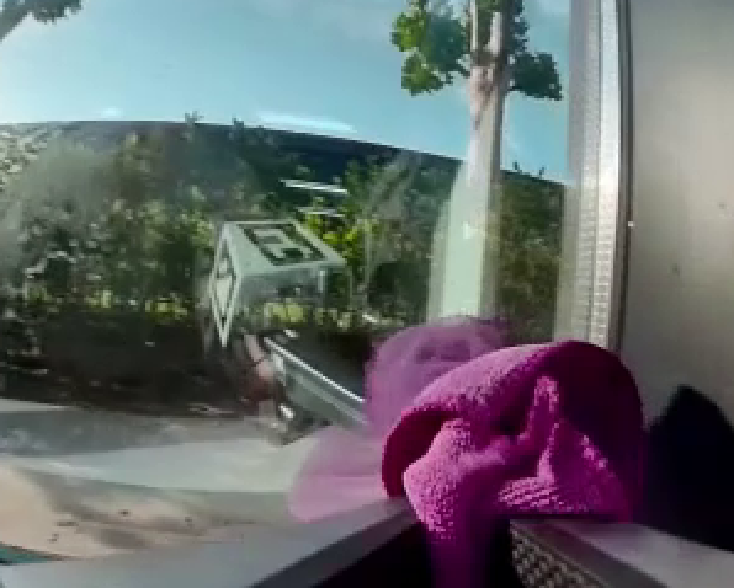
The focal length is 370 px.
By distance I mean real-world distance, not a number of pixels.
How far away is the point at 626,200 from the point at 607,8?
0.369 ft

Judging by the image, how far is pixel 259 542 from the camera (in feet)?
0.24

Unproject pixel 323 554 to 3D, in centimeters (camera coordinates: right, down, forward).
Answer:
(-1.2, 5.3, 7.0)

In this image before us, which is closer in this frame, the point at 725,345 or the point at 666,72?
the point at 725,345

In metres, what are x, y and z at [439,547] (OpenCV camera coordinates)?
(0.015, 0.063, 0.080)

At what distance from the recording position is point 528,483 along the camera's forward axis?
0.08 meters

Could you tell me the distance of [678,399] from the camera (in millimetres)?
104

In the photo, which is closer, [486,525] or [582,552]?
[582,552]

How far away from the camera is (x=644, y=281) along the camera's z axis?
12.7 cm

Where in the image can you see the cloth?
(520,424)

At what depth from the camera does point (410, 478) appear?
0.300 ft

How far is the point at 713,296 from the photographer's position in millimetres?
96

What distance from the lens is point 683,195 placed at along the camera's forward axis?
0.361ft

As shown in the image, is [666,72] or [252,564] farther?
[666,72]

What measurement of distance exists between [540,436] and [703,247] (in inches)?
3.85

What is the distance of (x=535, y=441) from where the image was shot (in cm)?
8.5

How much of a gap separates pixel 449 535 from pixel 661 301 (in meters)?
0.12

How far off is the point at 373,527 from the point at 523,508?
0.04m
